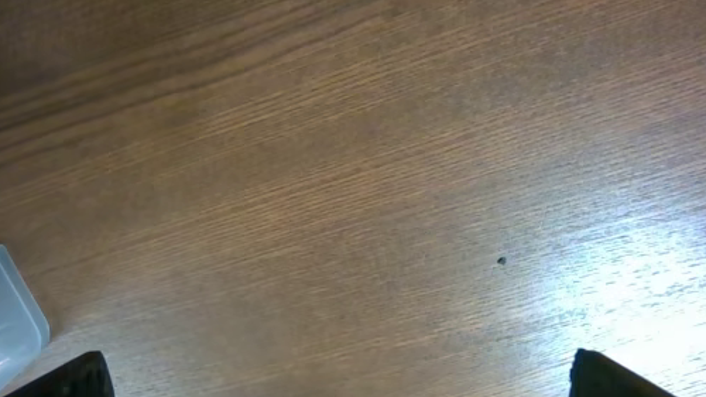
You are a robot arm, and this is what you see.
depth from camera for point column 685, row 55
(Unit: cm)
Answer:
Around 24.8 cm.
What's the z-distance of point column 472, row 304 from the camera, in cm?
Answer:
Around 27.2 cm.
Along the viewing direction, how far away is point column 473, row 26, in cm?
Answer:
Around 24.8 cm.
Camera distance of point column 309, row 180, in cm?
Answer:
Around 26.2 cm.
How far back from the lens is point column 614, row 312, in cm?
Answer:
Around 27.1 cm.
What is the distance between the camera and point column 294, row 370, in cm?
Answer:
Around 28.1 cm.
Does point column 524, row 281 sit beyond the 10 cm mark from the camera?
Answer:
Yep.
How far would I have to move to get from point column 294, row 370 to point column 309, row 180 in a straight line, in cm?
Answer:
Around 12.0 cm.
